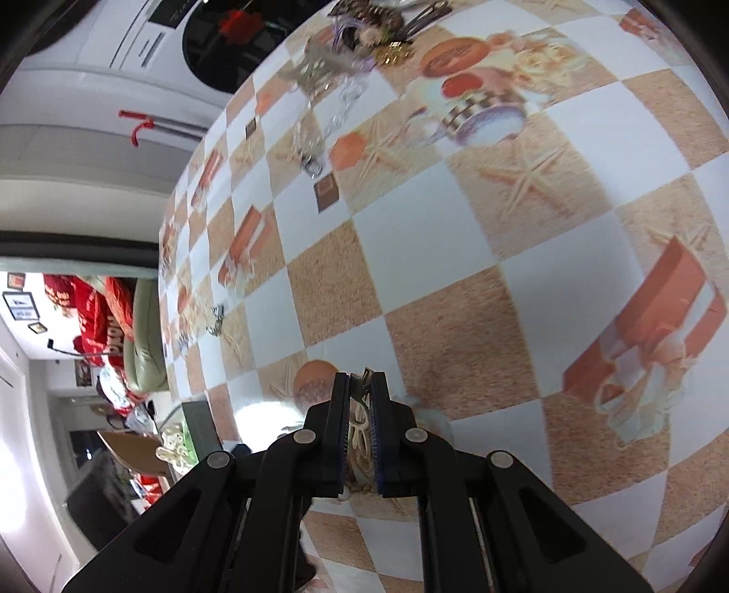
Prompt: How far away does point (316, 263) sit from the point where this was shot?
Options: 8.4 centimetres | 18.4 centimetres
Response: 18.4 centimetres

Prompt: how far point (525, 256) from point (500, 106)
Options: 8.7 centimetres | 1.8 centimetres | 4.0 centimetres
Response: 8.7 centimetres

Prompt: farther from camera: point (552, 196) or point (169, 337)?
Options: point (552, 196) | point (169, 337)
Response: point (169, 337)

Prompt: how far away is point (287, 177) from the camera in this shot
Options: 8.2 centimetres | 13.1 centimetres | 20.8 centimetres | 5.2 centimetres
Response: 20.8 centimetres

